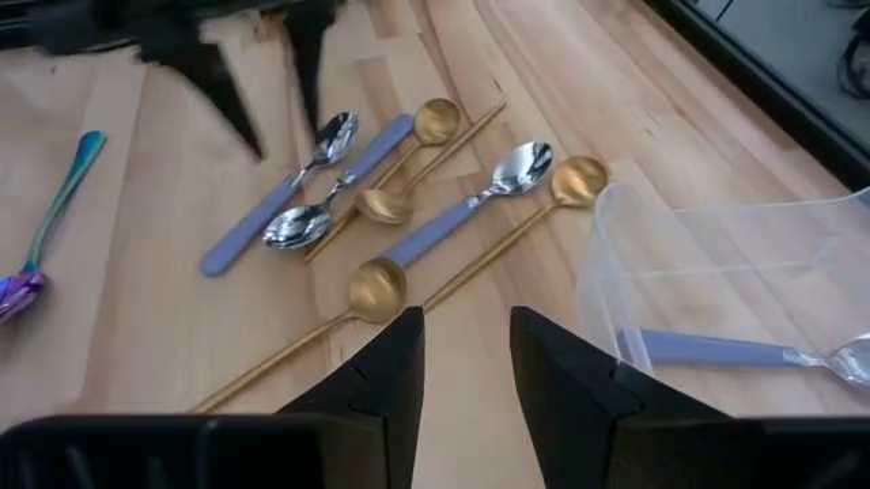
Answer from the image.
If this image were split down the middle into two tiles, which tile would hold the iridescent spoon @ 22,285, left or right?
left

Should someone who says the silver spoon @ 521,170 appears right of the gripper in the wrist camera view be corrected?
no

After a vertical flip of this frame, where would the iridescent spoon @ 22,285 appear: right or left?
left

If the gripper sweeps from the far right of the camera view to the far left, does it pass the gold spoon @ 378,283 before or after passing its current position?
after

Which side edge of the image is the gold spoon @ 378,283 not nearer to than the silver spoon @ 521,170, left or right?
right

